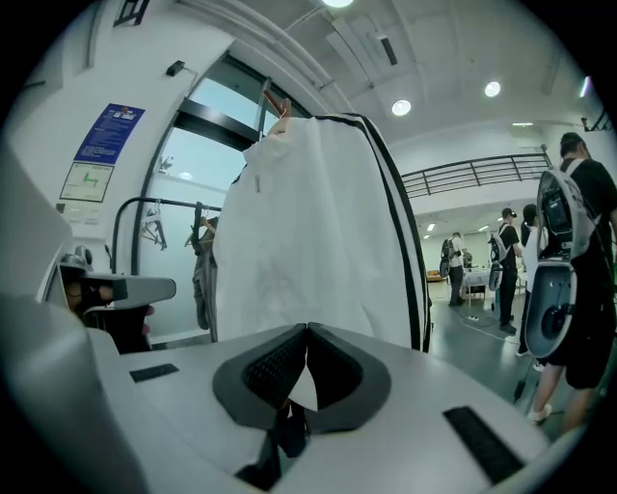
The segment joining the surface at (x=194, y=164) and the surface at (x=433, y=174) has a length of 5126 mm.
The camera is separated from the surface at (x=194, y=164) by 993 mm.
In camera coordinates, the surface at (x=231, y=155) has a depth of 1307 mm.
